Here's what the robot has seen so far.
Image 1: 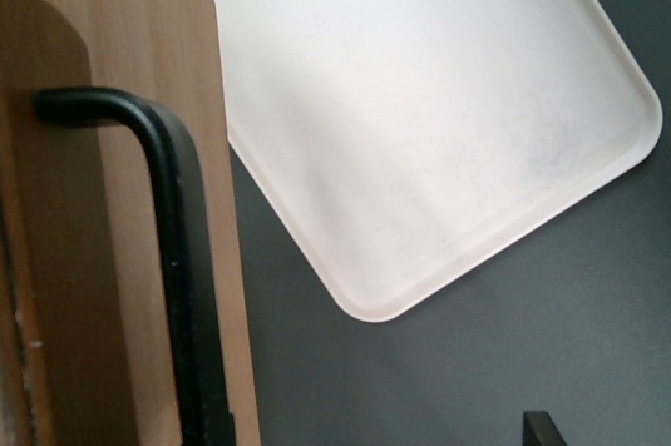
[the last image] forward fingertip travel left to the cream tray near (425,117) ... 21.8 centimetres.
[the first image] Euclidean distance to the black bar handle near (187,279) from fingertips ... 7.8 centimetres.
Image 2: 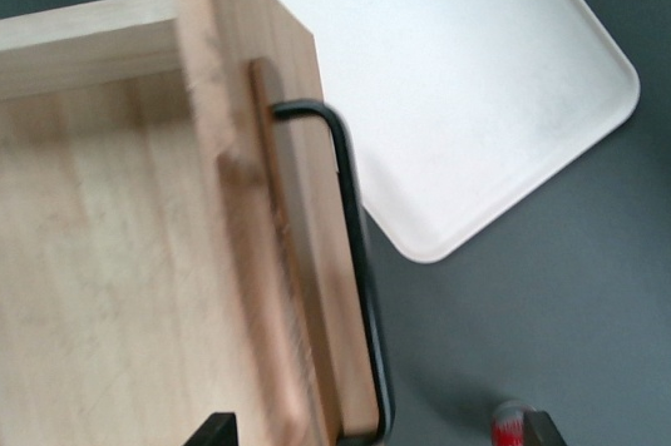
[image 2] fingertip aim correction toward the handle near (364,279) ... 1.0 centimetres to the left, 3.3 centimetres up.
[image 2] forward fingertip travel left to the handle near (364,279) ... 7.3 centimetres.
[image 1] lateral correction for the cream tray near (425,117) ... 2.3 centimetres to the right.
